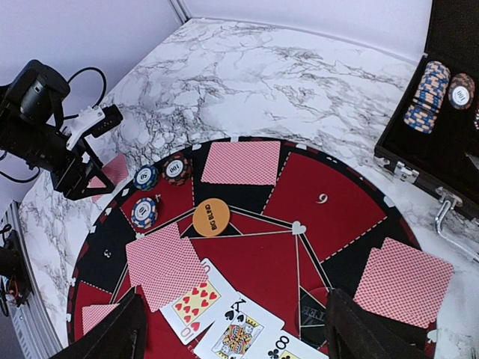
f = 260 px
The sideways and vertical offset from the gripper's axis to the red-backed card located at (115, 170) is 20.5 cm to the left and 8.5 cm down.
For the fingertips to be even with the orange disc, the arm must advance 19.7 cm.
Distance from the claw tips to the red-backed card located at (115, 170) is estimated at 39.2 cm.
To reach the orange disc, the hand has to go left.
